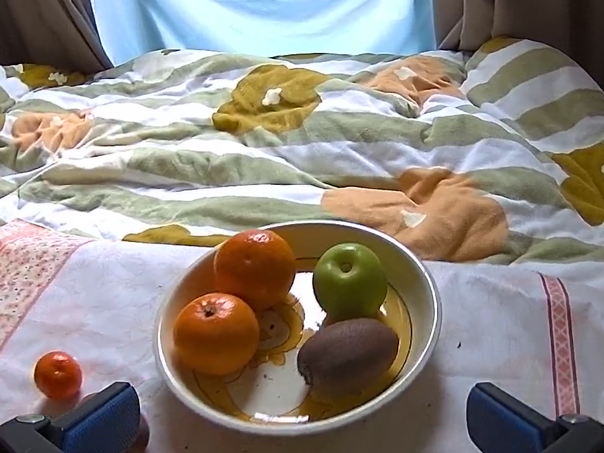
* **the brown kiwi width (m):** 0.062
